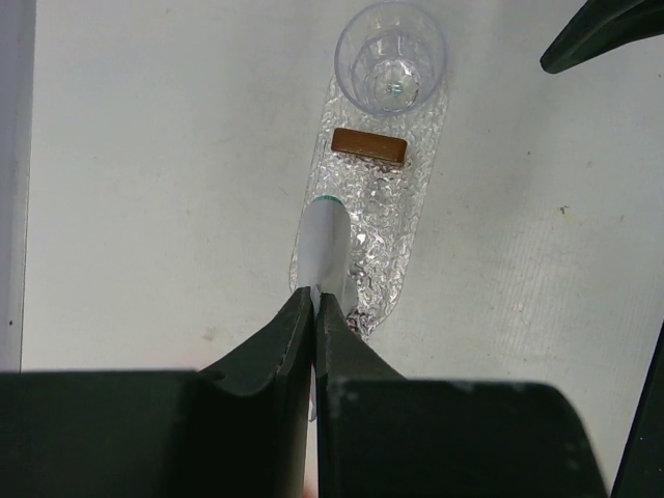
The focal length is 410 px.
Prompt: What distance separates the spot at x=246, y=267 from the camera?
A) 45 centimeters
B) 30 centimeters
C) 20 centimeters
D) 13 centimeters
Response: A

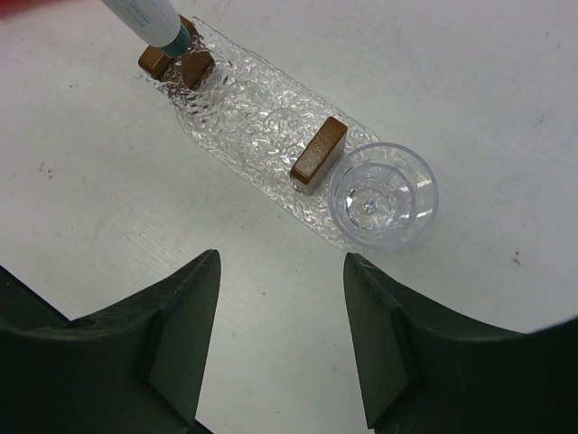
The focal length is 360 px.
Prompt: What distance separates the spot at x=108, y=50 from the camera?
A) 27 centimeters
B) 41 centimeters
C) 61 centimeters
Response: B

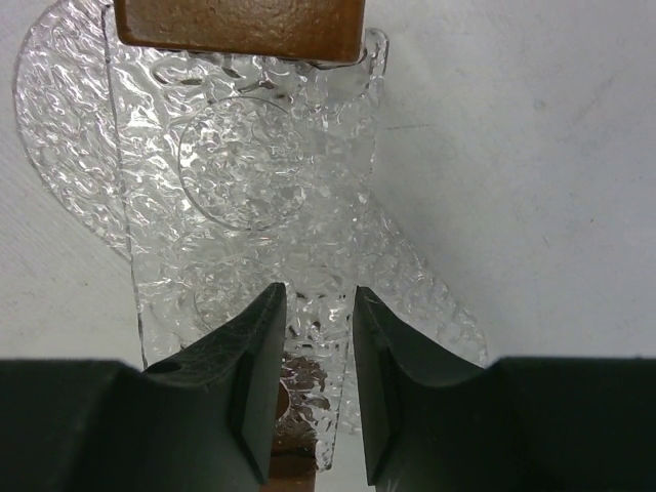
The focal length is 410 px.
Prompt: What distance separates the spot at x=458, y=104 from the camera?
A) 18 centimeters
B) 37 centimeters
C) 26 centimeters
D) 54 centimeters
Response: A

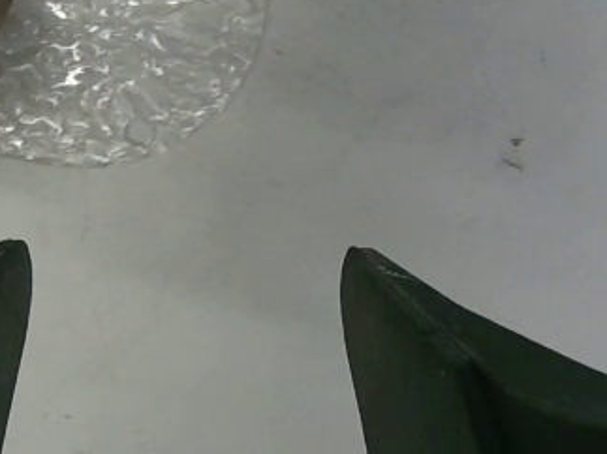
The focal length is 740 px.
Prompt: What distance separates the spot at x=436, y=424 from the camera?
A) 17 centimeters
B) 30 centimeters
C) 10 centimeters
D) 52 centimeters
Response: C

